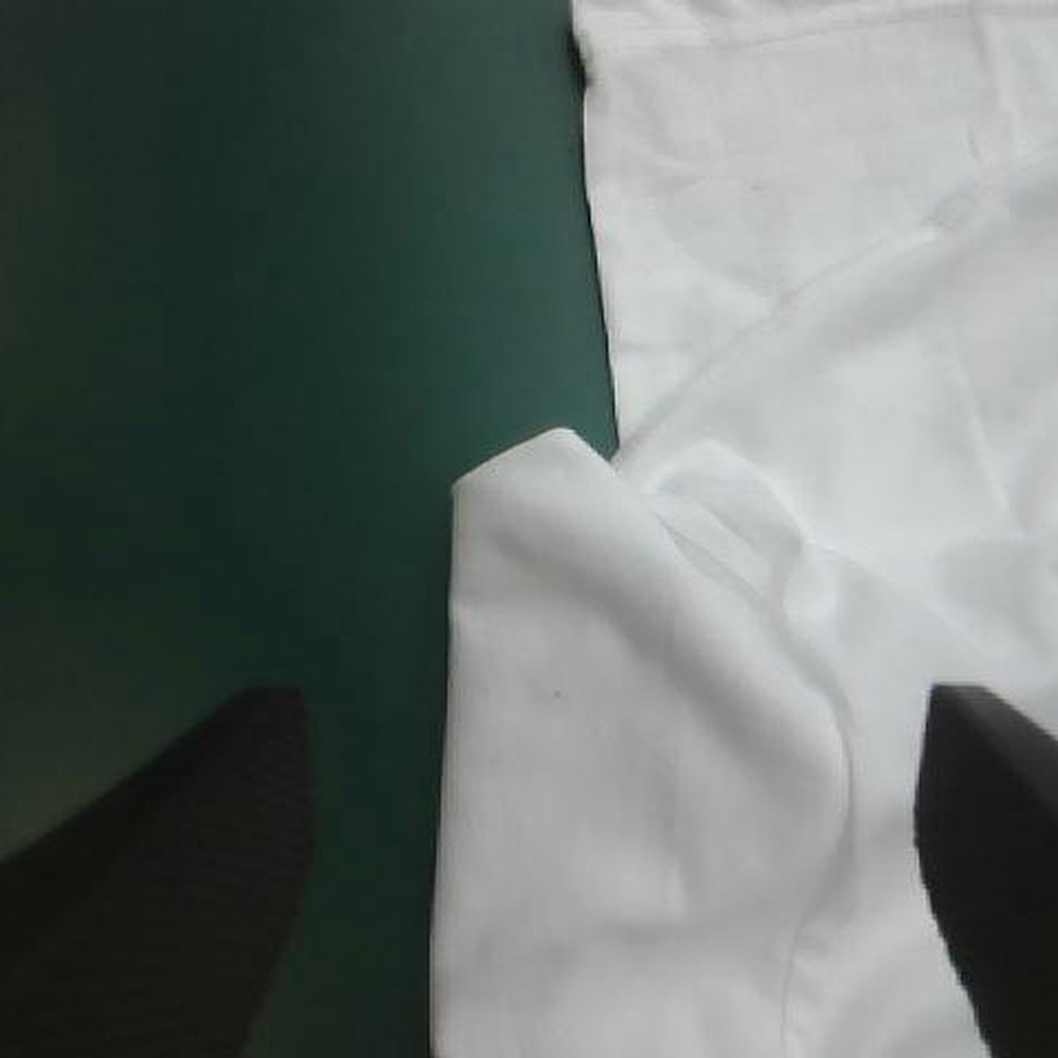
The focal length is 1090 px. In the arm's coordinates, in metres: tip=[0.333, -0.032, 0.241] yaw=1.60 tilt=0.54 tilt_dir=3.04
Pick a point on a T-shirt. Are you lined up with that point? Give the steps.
T-shirt: pixel (644, 728)
Going straight down, the gripper lands at: (573, 707)
Gap right in the image: about 0.019 m
Gap up in the image: about -0.007 m
Image right, in the arm's axes = (cos(yaw), sin(yaw)) = (cos(1.60), sin(1.60)) = (-0.029, 1.000)
Image up, in the arm's axes = (-sin(yaw), cos(yaw)) = (-1.000, -0.029)
Move = gap right * image right + gap up * image up = 0.019 * (-0.029, 1.000) + (-0.007) * (-1.000, -0.029) = (0.006, 0.019) m
Target = tip + move = (0.333, -0.032) + (0.006, 0.019) = (0.339, -0.013) m
Length of the move = sqrt(0.006^2 + 0.019^2) = 0.01992 m
Lined up (within 0.02 m)? 0.01992 < 0.02, so yes
